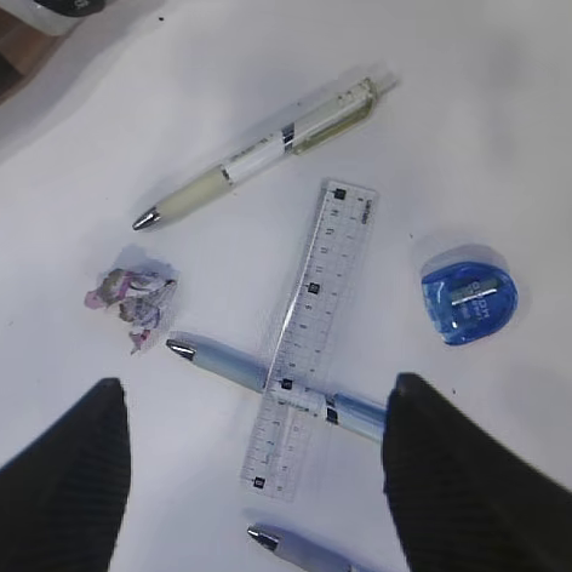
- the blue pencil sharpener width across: 4.2cm
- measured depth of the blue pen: 30.2cm
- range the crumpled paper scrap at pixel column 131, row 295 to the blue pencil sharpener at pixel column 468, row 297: 16.2cm
